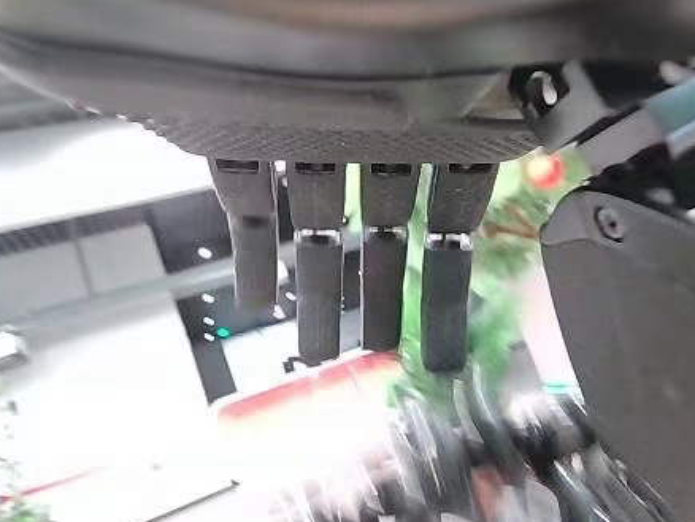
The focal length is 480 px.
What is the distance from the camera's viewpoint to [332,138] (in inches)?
3.55

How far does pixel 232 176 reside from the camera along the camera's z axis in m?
0.123

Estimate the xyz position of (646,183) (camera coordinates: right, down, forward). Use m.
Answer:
(0.039, -0.010, 0.065)

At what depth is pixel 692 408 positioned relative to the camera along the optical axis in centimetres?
6.8

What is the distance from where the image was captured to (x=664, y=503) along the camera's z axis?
0.084 meters

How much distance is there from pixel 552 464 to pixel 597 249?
11.6cm

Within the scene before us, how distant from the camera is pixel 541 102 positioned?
6.6 cm

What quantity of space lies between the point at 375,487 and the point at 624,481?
0.319 ft

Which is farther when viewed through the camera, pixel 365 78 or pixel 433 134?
pixel 433 134

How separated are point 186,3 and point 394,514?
6.53 inches

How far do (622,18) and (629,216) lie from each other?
0.080 ft

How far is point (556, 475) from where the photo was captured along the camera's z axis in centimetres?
15.8

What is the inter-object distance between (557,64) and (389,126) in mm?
22

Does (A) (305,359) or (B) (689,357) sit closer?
(B) (689,357)

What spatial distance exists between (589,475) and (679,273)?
122 millimetres

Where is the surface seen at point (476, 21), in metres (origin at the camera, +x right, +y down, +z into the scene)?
(0.013, -0.024, 0.051)

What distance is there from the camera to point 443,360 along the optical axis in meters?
0.143

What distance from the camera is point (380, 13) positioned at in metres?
0.053

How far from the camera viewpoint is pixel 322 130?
0.088m

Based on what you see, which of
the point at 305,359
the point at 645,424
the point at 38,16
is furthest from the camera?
the point at 305,359

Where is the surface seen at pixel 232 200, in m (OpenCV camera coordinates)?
(-0.032, -0.016, 0.133)

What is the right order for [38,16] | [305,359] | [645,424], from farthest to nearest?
1. [305,359]
2. [645,424]
3. [38,16]

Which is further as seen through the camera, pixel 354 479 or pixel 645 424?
pixel 354 479
